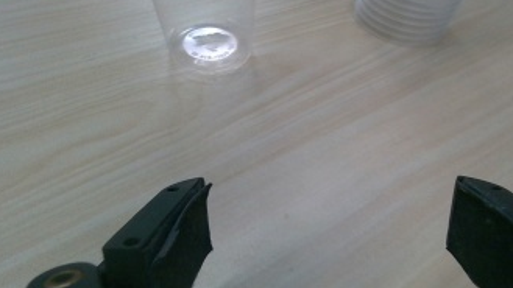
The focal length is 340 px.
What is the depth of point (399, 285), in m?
0.14
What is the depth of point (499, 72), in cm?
22.8
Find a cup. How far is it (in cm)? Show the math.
Position in the image: (205, 16)
Opposite edges: (164, 31), (251, 31)
Apparent span = 251 − 164 = 87 px
True span ≈ 4.9 cm
Depth = focal length × true span / apparent span = 340 × 4.9 / 87 = 19.1 cm
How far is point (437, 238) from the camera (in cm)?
15.5
